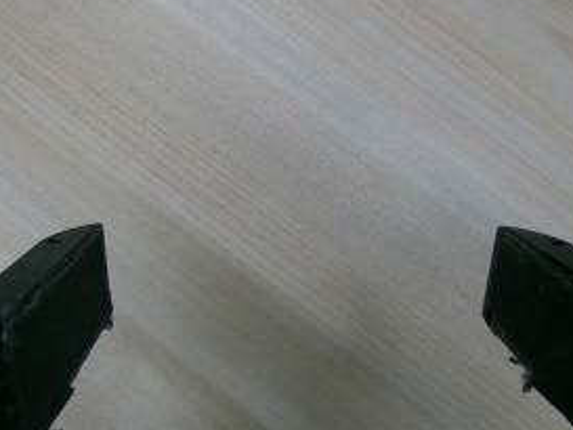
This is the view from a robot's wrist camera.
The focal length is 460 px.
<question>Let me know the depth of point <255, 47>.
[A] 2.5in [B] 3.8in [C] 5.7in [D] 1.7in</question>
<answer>C</answer>
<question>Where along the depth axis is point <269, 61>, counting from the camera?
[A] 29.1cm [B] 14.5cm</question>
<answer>B</answer>
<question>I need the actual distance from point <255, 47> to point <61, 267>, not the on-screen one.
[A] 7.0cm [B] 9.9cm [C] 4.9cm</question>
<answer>B</answer>
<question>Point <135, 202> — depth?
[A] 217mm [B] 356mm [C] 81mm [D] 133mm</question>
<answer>D</answer>
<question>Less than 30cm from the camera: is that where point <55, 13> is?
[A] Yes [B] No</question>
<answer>A</answer>
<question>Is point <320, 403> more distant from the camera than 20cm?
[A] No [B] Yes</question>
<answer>A</answer>
